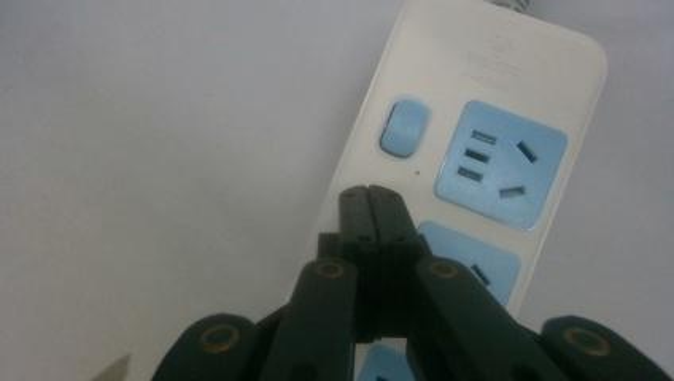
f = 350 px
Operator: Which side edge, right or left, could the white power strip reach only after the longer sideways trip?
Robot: left
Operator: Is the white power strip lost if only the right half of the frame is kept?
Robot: no
